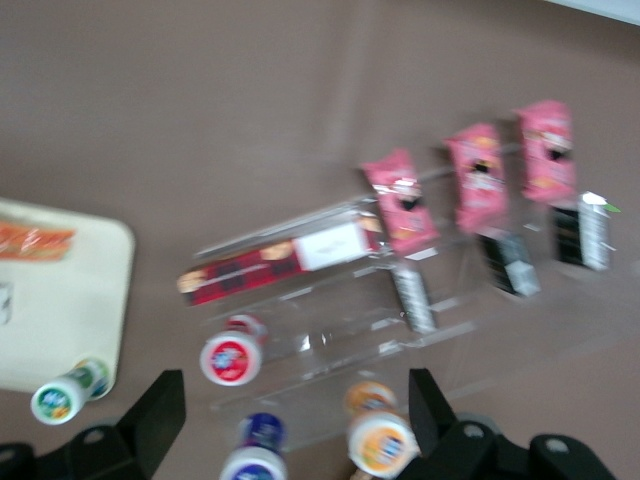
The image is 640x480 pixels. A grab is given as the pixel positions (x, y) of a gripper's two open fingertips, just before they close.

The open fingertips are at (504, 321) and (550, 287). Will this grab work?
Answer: No

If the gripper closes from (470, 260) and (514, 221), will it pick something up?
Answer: Yes

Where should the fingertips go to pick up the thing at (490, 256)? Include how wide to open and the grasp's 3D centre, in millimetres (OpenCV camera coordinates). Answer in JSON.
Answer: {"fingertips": [[476, 274], [527, 243]], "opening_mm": 71, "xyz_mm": [212, 22, 458]}

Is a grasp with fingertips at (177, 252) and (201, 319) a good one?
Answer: No

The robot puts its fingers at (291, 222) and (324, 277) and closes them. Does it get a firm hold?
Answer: Yes

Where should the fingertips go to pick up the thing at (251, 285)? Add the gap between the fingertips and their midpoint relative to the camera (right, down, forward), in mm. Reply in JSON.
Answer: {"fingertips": [[273, 231], [289, 282]], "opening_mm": 66, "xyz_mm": [-53, 21, 478]}

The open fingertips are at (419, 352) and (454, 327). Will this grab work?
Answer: No

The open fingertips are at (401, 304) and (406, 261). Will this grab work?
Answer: No

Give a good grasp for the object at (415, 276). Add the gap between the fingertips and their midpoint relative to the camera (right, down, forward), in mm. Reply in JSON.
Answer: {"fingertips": [[387, 300], [429, 285]], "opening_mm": 52, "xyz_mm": [98, 61, 448]}

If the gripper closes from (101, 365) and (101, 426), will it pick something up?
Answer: No

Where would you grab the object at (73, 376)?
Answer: [[51, 370], [89, 412]]

